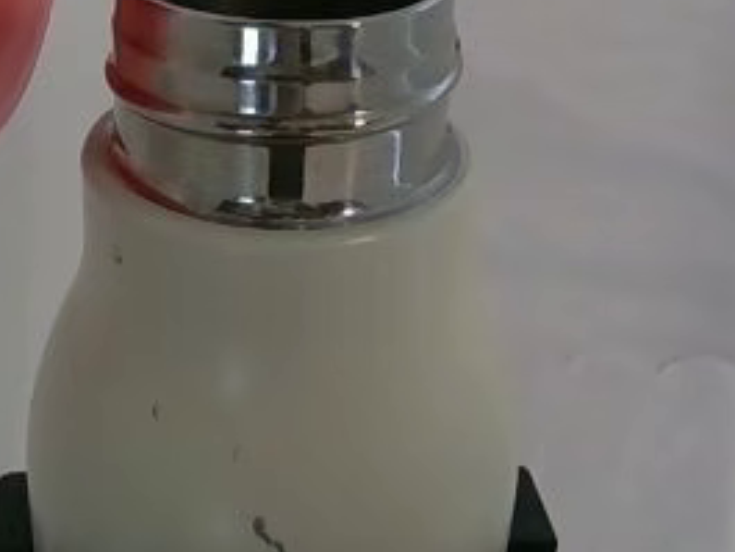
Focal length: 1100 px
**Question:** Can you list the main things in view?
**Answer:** Off-white bottle, dark gripper tips, a blurry red object, pale background

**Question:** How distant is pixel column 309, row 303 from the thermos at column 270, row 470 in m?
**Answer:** 0.021 m

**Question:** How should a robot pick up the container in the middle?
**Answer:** Grip its sides gently and keep it upright

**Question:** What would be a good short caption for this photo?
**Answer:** Scuffed white bottle with a shiny metal neck

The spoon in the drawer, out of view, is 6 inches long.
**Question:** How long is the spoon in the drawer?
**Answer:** The spoon in the drawer is 6 inches long.

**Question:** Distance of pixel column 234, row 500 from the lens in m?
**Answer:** 0.132 m

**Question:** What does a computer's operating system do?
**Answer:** Manages hardware and runs programs

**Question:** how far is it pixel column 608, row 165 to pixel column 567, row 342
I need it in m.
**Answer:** 0.079 m

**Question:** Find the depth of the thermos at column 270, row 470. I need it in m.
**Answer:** 0.131 m

